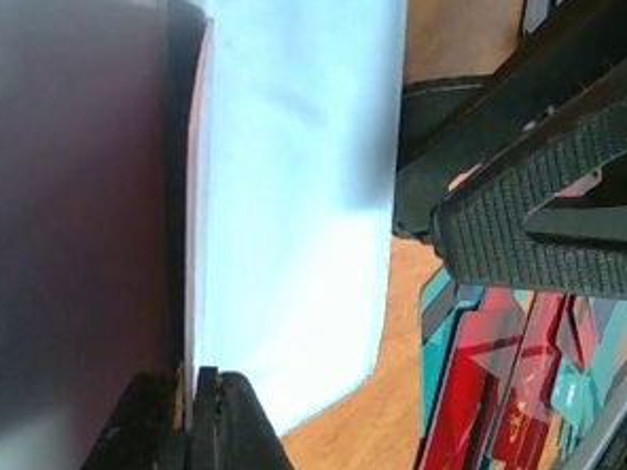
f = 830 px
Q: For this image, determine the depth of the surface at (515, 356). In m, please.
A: 0.322 m
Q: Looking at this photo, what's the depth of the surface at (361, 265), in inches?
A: 6.7 in
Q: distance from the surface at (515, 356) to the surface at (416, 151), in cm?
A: 15.6 cm
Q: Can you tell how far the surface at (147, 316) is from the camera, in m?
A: 0.126 m
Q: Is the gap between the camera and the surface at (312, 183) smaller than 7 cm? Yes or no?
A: No
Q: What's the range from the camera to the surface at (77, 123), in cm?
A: 10.3 cm
